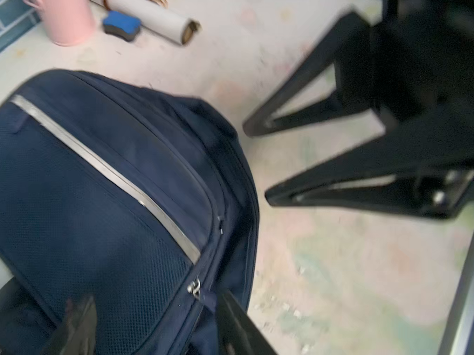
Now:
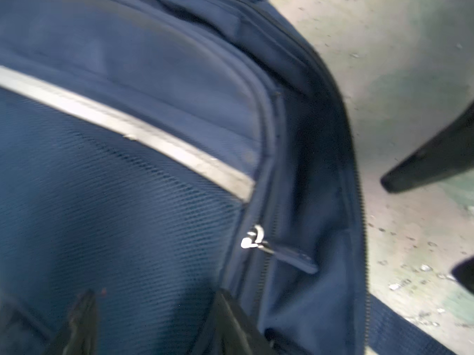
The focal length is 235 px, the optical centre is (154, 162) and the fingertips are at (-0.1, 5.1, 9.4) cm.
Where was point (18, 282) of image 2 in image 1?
[36, 277]
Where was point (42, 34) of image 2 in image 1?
[102, 127]
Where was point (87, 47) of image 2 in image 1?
[127, 144]
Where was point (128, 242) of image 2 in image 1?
[119, 269]
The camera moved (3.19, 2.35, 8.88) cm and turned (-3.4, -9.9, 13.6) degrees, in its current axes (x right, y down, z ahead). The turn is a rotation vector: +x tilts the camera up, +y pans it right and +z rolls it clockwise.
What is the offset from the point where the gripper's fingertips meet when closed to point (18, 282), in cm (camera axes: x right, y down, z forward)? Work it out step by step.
Same point in image 1: (36, 277)
Lens distortion: small
With the camera's turn undone = (36, 277) rotated by (3.4, 9.9, -13.6) degrees = (111, 272)
Disparity in x = 111 − 18 = 93 px
Pixels from centre = 111 − 154 = -43 px
Depth = (focal length × move right − pixels from centre × move ahead) ÷ disparity = (235 × 3.19 − (-43) × 8.88) ÷ 93 = (749.65 − (-381.84)) ÷ 93 = 1131.49 ÷ 93 = 12.2 cm
Right of the camera ≈ -7.1 cm
Down from the camera ≈ 5.8 cm
From the fingertips = (right, down, depth) − fingertips = (-7.1, 5.8, 12.2) − (-0.1, 5.1, 9.4) = (-7.0, 0.7, 2.8) cm
Would closing now pinch that exact spot? no
